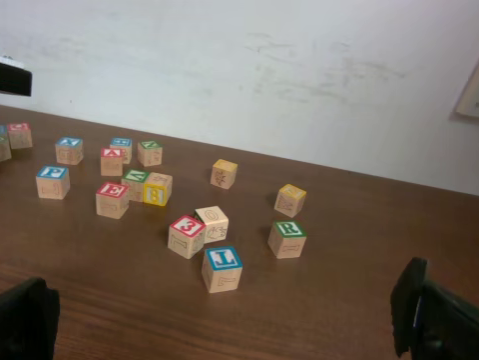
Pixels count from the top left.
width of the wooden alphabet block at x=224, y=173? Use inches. ~1.4 in
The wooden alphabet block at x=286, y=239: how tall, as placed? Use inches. ~1.3 in
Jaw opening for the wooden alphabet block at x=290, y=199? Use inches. ~1.4 in
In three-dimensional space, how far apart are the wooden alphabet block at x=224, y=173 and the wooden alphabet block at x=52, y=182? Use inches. ~9.2 in
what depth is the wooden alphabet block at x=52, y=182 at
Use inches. ~15.6 in
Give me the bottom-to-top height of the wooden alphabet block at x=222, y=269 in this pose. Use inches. ~1.3 in
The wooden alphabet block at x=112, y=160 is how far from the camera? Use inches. ~18.5 in
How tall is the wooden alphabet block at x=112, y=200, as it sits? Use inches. ~1.3 in
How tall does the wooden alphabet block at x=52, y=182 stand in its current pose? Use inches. ~1.3 in
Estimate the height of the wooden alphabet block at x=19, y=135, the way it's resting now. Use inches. ~1.3 in
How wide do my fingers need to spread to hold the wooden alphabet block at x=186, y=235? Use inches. ~1.7 in
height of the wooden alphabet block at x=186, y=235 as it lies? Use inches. ~1.3 in
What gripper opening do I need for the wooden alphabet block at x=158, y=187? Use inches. ~1.4 in
